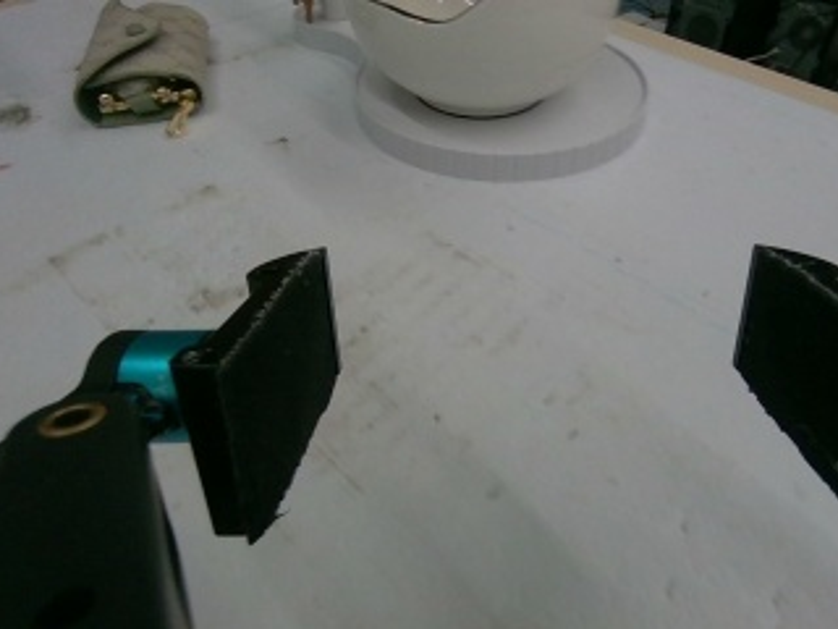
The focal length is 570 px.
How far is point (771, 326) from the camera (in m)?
0.099
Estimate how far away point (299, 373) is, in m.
0.092
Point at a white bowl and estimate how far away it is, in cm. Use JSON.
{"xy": [483, 56], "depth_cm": 24.4}
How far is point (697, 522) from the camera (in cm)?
16.5
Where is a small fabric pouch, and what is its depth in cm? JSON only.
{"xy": [142, 66], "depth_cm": 30.0}
